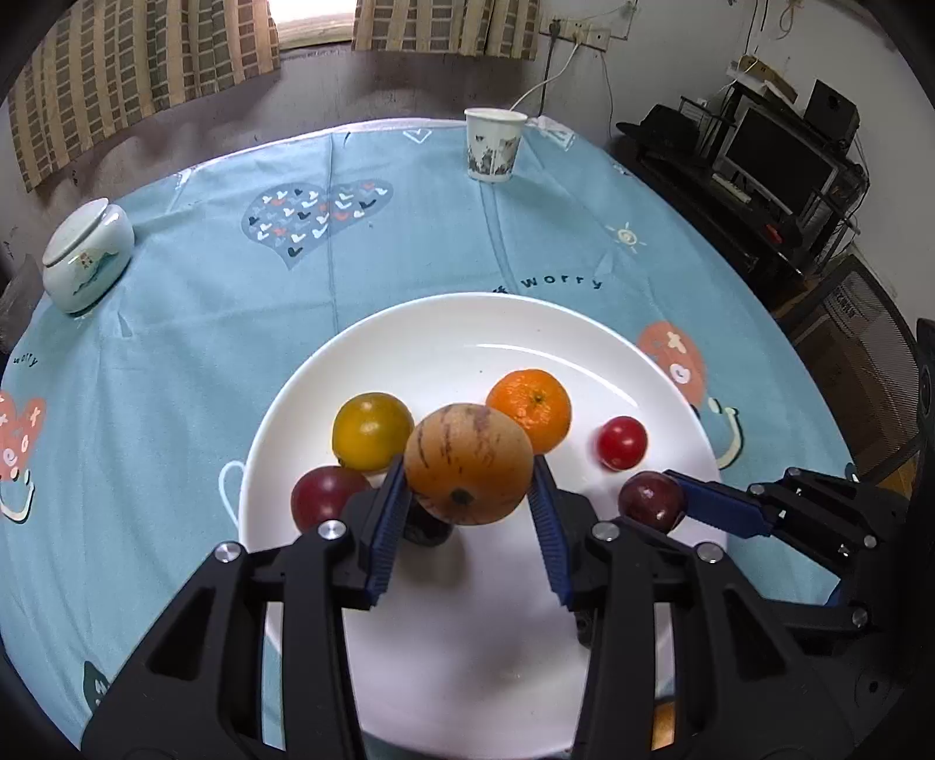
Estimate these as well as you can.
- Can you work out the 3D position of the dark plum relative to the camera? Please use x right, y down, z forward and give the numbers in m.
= (0.069, 0.049, 0.116)
